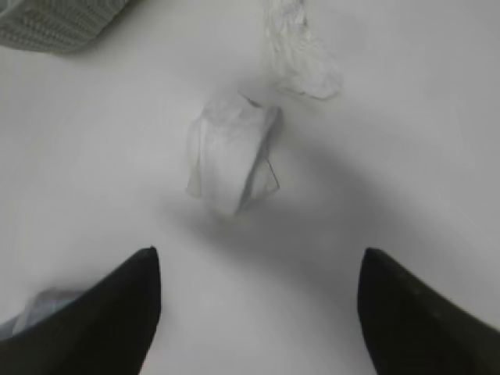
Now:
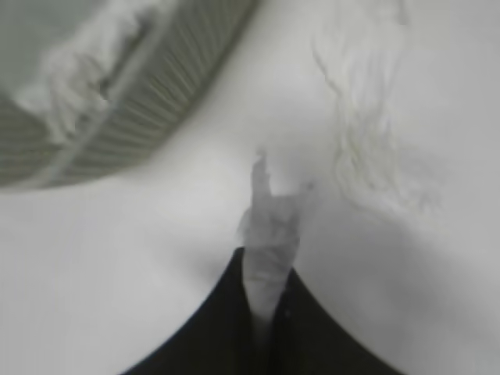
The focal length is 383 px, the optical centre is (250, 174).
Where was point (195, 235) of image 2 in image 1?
[135, 127]
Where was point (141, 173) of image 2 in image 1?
[83, 71]
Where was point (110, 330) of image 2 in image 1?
[61, 205]
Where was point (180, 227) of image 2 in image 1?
[120, 120]
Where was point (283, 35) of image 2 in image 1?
out of view
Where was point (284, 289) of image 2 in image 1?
on the gripper
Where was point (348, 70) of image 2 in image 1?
out of view
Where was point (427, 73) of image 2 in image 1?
out of view
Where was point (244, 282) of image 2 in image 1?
on the gripper
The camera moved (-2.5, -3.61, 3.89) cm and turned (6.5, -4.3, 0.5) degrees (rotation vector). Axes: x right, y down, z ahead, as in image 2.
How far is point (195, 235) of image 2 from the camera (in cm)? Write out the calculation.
In image 1: (135, 127)
Lens distortion: small
Corrected for the turn = (135, 127) rotated by (-6.5, 4.3, -0.5) degrees = (166, 172)
Disparity in y = 172 - 235 = -63 px
Pixels from centre = 172 - 174 = -2 px
Depth = (focal length · move down - pixels from centre · move ahead) / disparity = (383 · (-3.61) - (-2) · 3.89) / (-63) = (-1382.63 - (-7.78)) / (-63) = -1374.85 / (-63) = 21.8 cm
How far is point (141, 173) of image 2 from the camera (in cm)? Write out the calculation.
In image 1: (83, 71)
Lens distortion: small
Corrected for the turn = (83, 71) rotated by (-6.5, 4.3, -0.5) degrees = (119, 120)
Disparity in y = 120 - 173 = -53 px
Pixels from centre = 120 - 174 = -54 px
Depth = (focal length · move down - pixels from centre · move ahead) / disparity = (383 · (-3.61) - (-54) · 3.89) / (-53) = (-1382.63 - (-210.06)) / (-53) = -1172.57 / (-53) = 22.1 cm
